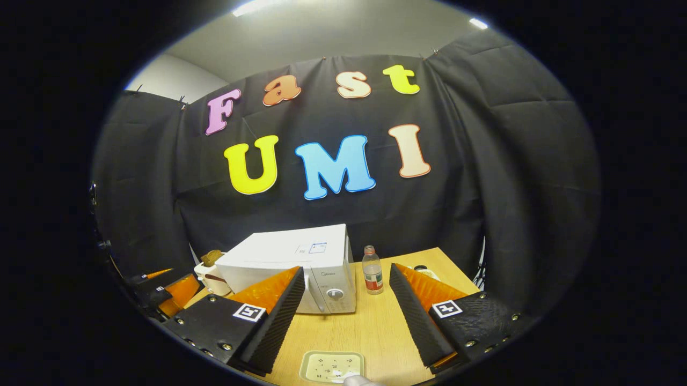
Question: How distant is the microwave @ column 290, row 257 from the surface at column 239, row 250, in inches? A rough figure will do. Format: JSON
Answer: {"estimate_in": 9}

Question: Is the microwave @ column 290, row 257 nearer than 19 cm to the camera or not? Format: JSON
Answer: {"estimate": false}

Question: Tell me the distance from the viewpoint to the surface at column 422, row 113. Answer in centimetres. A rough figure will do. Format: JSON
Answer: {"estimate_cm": 76}

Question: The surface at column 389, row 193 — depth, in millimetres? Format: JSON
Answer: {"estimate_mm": 798}

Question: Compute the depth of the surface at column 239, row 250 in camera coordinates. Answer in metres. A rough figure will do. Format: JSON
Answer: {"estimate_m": 0.48}

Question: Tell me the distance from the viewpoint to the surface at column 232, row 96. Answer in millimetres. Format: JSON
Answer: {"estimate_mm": 728}

